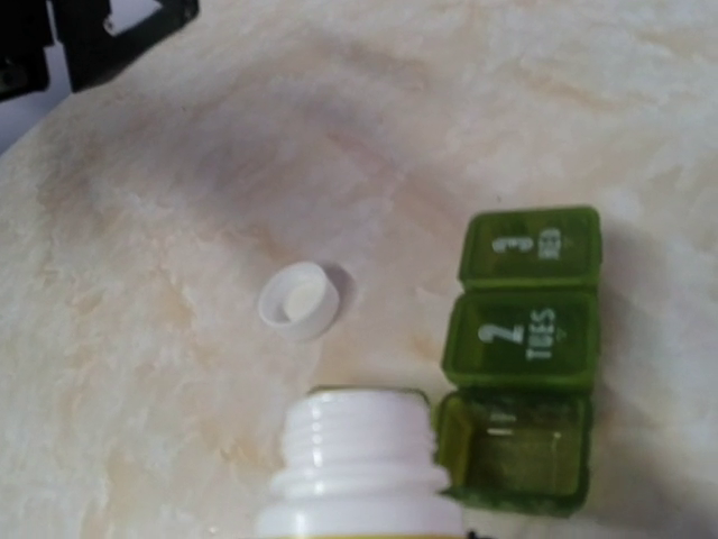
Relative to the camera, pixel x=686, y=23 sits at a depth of 9.0 inches.
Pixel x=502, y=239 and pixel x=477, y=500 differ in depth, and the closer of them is pixel x=477, y=500.
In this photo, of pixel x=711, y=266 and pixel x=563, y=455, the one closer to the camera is pixel x=563, y=455.
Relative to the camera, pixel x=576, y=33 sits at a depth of 10.1 inches.
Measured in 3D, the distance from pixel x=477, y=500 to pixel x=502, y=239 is 3.0 inches.
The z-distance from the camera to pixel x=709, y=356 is 5.6 inches.
